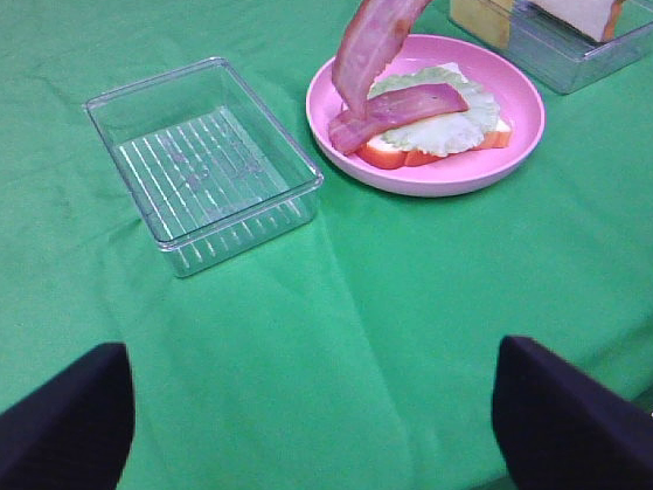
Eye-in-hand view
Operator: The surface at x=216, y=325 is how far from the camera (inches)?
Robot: Close to 16.1 inches.
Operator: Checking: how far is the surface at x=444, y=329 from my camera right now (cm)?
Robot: Maybe 41.0 centimeters.
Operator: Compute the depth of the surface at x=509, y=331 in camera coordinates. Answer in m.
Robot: It's about 0.410 meters away.
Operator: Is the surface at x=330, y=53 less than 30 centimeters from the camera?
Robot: nope
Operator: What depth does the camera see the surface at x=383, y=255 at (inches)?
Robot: About 17.7 inches from the camera.
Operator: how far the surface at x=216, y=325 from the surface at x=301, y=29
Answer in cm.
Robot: 39.2 centimeters or so.
